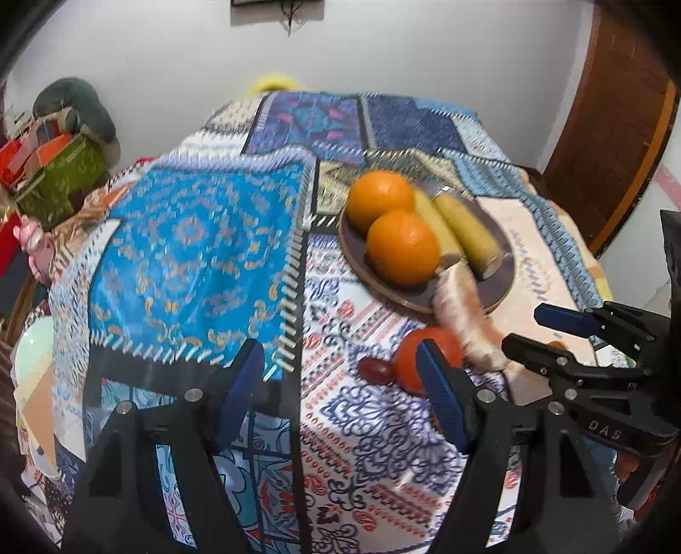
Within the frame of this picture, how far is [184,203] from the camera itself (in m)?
0.24

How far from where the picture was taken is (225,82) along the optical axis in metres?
0.89

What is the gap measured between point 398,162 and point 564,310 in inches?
12.62

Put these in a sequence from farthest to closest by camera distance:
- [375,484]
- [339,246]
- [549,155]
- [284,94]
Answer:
[549,155] → [284,94] → [339,246] → [375,484]

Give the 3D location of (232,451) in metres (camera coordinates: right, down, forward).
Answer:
(-0.068, 0.110, 0.126)

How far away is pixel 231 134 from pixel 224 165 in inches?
3.76

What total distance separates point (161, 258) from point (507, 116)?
6.516 feet

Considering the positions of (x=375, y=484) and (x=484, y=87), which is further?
(x=484, y=87)

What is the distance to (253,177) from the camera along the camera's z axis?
0.31 metres

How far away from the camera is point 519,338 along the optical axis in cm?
13.4

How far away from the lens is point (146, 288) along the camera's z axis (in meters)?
0.19

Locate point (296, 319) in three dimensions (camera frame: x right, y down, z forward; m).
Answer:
(-0.036, 0.036, 0.203)

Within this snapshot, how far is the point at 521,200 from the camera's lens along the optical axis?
1.143ft

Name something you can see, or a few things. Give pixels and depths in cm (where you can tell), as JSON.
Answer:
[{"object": "grape", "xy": [375, 370], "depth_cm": 17.4}, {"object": "tomato", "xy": [411, 362]}]

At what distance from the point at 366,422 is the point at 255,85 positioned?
1.31 metres

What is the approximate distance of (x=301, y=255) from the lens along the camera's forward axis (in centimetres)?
23.5

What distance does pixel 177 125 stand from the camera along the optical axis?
0.97 m

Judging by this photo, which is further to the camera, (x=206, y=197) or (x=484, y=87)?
(x=484, y=87)
